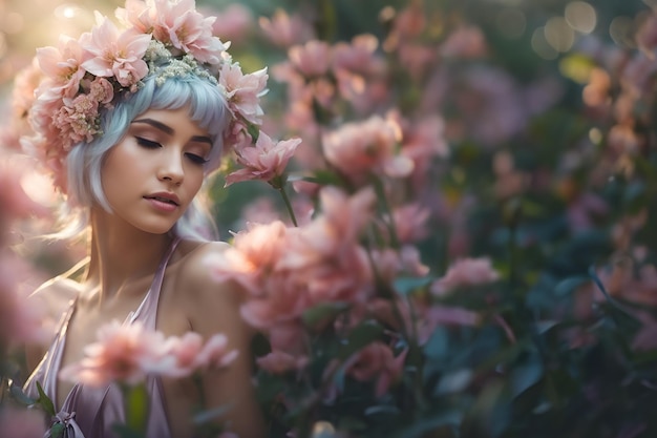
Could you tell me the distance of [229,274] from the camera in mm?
803

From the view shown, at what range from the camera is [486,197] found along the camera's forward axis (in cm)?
144

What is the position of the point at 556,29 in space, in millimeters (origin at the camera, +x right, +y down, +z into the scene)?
(557, -461, 1908)

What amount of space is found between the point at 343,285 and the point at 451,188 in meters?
0.66

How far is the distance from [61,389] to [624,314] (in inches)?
31.6

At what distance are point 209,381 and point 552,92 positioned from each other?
3.29 feet

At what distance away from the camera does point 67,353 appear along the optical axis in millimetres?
1214

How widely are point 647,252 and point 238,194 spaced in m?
1.12

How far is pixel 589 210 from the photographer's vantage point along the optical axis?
1.32 metres

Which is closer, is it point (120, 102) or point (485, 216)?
point (120, 102)

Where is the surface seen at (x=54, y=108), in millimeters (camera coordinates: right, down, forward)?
(-395, -158, 1125)

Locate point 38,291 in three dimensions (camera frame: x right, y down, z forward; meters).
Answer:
(-0.50, 0.13, 1.35)

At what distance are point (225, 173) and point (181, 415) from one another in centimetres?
41

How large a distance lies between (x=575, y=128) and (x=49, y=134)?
35.0 inches

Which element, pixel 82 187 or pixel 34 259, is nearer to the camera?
pixel 82 187

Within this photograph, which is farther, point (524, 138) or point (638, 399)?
point (524, 138)

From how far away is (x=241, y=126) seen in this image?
1135 mm

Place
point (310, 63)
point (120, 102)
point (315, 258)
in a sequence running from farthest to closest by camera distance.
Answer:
point (310, 63), point (120, 102), point (315, 258)

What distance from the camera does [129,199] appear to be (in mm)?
1069

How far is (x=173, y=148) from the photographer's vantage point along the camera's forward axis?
106 centimetres

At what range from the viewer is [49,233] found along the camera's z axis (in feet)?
4.52

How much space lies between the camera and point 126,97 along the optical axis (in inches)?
42.4

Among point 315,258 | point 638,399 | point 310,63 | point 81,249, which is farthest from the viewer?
point 81,249
